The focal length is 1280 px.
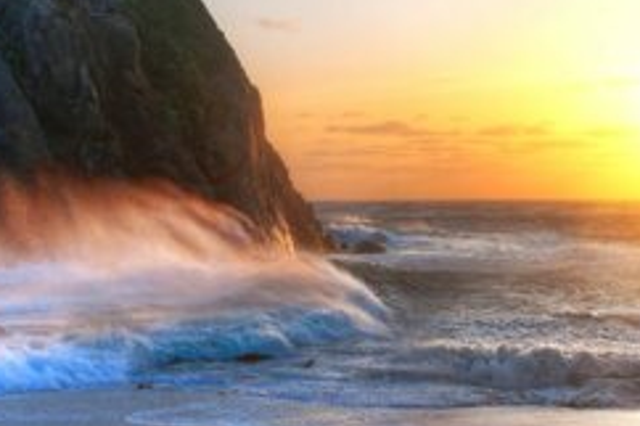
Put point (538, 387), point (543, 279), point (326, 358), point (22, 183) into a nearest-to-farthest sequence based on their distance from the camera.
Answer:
point (538, 387), point (326, 358), point (22, 183), point (543, 279)

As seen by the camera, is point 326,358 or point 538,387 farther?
point 326,358

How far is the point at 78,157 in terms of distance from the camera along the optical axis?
3023 centimetres

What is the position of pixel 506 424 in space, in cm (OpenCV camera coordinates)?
(171, 195, 1213)

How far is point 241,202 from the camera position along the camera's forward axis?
34.8m

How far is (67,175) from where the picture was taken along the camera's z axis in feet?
97.6

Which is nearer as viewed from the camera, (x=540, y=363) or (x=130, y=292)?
(x=540, y=363)

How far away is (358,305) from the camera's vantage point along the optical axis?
25130 mm

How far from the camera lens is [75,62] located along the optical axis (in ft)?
102

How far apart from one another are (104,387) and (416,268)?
87.9ft

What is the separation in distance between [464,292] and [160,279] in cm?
885

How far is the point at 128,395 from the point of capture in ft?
47.3

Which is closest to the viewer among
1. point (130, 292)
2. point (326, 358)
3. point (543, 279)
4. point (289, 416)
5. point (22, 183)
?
point (289, 416)

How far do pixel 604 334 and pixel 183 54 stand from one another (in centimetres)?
1755

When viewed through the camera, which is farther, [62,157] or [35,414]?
[62,157]

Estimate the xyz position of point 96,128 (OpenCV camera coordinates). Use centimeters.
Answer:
(-547, -207, 3082)

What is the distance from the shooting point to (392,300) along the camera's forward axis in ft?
95.6

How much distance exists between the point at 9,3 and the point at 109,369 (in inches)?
650

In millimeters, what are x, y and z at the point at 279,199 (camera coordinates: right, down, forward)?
(-1295, -418, 39846)

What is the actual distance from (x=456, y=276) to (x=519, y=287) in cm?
406

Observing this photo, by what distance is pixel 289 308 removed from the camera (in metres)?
22.5

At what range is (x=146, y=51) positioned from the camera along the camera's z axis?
1375 inches

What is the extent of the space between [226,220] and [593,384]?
18.9 m
